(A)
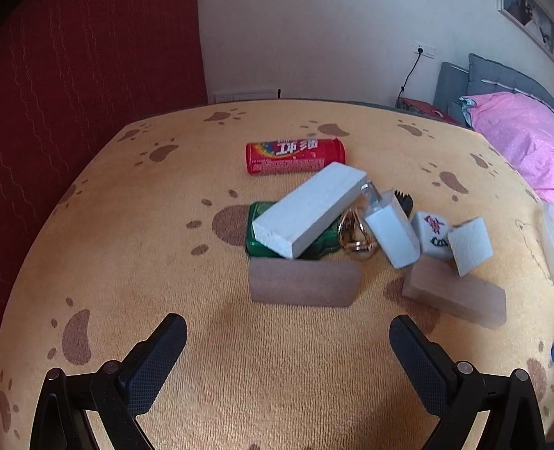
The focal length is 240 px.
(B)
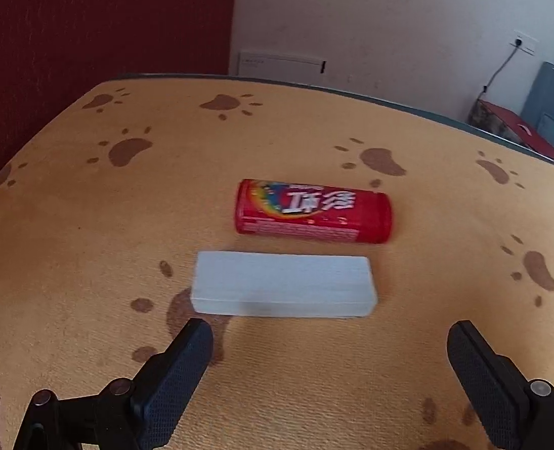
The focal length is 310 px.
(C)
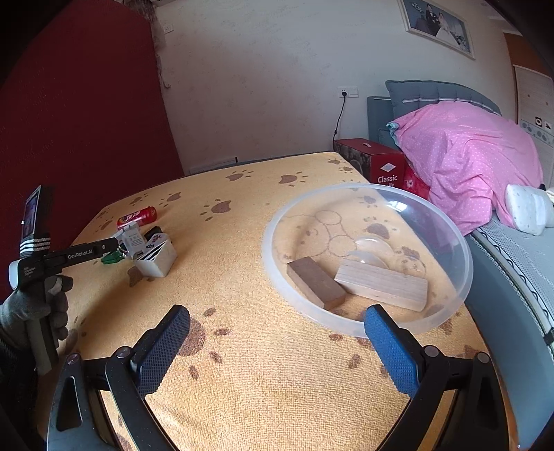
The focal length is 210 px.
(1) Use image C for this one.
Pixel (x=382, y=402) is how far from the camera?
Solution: 11 cm.
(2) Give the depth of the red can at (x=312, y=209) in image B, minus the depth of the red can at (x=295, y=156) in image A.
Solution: -4 cm.
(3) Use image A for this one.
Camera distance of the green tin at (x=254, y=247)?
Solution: 15 cm.
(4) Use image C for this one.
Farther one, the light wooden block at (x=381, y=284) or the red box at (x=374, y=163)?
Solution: The red box.
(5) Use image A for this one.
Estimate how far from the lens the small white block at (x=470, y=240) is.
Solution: 12 cm.
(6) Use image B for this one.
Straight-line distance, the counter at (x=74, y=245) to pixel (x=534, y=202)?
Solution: 41 cm.
